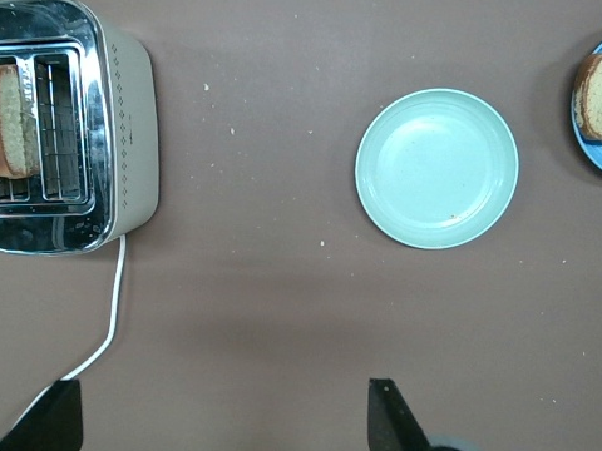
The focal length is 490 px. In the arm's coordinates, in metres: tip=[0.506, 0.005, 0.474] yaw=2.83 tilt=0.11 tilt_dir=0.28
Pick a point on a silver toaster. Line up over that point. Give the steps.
Silver toaster: pixel (84, 72)
Spot straight below the gripper: (282, 199)
Gap right in the image ≈ -0.176 m
Gap up in the image ≈ 0.146 m
Image right, in the arm's axes = (cos(yaw), sin(yaw)) = (cos(2.83), sin(2.83)) = (-0.952, 0.307)
Image up, in the arm's axes = (-sin(yaw), cos(yaw)) = (-0.307, -0.952)
Move = gap right × image right + gap up × image up = -0.176 × (-0.952, 0.307) + 0.146 × (-0.307, -0.952) = (0.123, -0.193) m
New position = tip + move = (0.506, 0.005) + (0.123, -0.193) = (0.629, -0.188) m
Distance to move = √(0.123² + (-0.193)²) = 0.229 m
Lined up before moving (within 0.02 m)? 0.229 ≥ 0.02, so no
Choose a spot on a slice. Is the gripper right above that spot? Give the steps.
Slice: pixel (6, 122)
Spot straight below the gripper: (282, 199)
Gap right in the image ≈ -0.236 m
Gap up in the image ≈ 0.099 m
Image right, in the arm's axes = (cos(yaw), sin(yaw)) = (cos(2.83), sin(2.83)) = (-0.952, 0.307)
Image up, in the arm's axes = (-sin(yaw), cos(yaw)) = (-0.307, -0.952)
Move = gap right × image right + gap up × image up = -0.236 × (-0.952, 0.307) + 0.099 × (-0.307, -0.952) = (0.194, -0.167) m
New position = tip + move = (0.506, 0.005) + (0.194, -0.167) = (0.700, -0.162) m
Distance to move = √(0.194² + (-0.167)²) = 0.256 m
Lined up (within 0.02 m)? 0.256 ≥ 0.02, so no
